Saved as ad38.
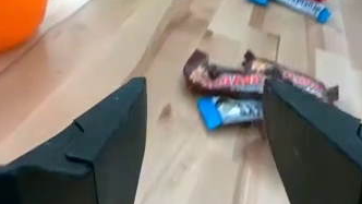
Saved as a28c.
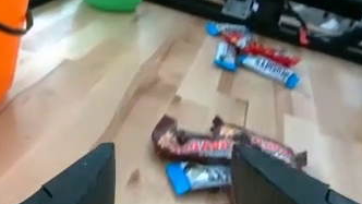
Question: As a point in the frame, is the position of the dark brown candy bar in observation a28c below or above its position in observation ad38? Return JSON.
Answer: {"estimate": "below"}

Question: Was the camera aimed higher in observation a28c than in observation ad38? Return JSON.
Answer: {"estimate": "yes"}

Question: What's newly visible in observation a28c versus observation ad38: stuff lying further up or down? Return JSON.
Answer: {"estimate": "up"}

